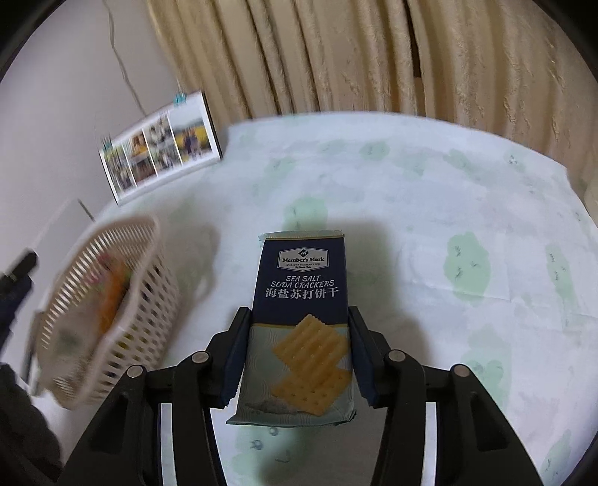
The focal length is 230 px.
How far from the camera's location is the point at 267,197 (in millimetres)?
256

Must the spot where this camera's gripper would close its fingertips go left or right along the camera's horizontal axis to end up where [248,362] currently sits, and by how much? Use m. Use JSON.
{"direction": "left", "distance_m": 0.024}

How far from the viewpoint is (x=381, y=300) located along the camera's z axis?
0.146 m

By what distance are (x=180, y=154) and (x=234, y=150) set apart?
10.6cm

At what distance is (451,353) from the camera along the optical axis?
0.108 m

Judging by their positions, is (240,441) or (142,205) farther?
(142,205)

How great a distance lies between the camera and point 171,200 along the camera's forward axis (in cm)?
32.3

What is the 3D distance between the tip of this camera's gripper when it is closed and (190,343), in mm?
91

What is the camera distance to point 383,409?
0.325 feet

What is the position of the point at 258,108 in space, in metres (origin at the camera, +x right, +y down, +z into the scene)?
(-0.161, -0.591, 0.790)

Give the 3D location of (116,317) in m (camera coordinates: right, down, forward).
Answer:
(-0.122, 0.042, 0.115)

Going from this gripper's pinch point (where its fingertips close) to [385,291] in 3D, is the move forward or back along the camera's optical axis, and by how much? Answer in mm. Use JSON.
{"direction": "forward", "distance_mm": 20}

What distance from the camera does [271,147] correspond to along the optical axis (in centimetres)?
35.9

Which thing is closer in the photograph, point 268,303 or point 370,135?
point 268,303

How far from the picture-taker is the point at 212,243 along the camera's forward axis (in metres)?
0.225

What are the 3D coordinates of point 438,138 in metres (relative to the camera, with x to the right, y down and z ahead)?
(0.213, -0.175, 0.268)

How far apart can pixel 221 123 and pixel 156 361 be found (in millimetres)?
1094

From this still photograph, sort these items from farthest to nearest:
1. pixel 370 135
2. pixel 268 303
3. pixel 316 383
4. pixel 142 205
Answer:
pixel 142 205 > pixel 370 135 > pixel 268 303 > pixel 316 383

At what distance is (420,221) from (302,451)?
0.196 m

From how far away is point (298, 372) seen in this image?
0.090m

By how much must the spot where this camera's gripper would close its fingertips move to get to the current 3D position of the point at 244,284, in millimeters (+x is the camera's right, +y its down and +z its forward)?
(-44, -13, 51)

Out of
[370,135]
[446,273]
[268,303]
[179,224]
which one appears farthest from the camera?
[370,135]

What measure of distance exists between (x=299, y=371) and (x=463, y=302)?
121 millimetres

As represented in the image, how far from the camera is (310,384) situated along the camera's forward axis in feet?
0.282

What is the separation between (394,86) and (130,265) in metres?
0.800

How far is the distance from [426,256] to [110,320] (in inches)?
9.15

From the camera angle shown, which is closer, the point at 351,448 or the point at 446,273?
the point at 351,448
